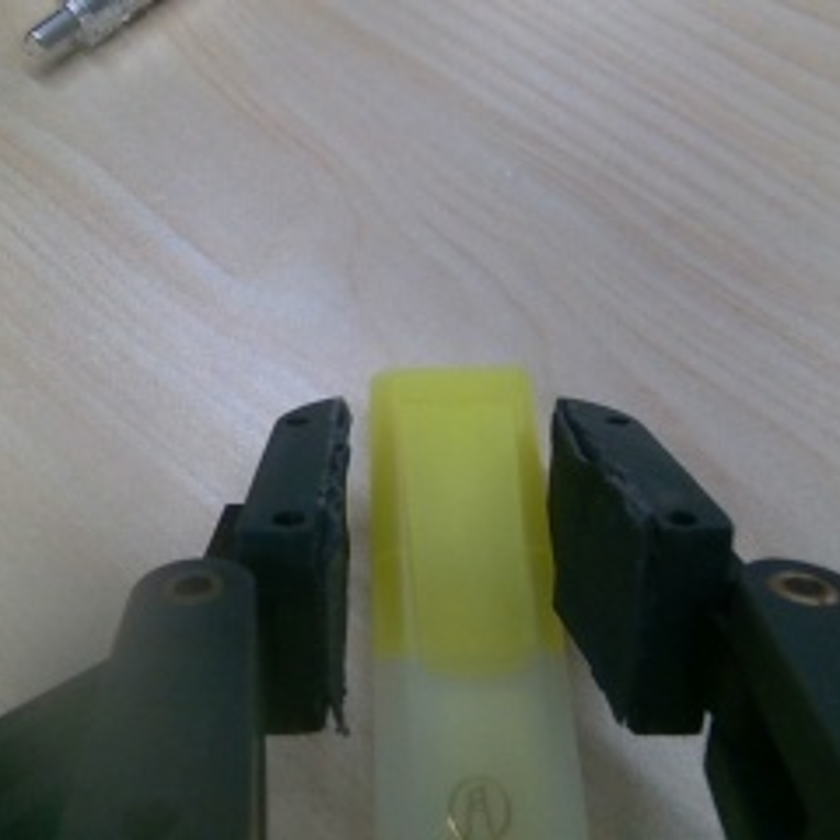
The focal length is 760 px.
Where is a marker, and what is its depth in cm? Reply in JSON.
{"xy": [467, 579], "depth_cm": 8.7}
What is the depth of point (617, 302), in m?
0.13
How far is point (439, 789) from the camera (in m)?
0.08
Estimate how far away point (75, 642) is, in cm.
10.7
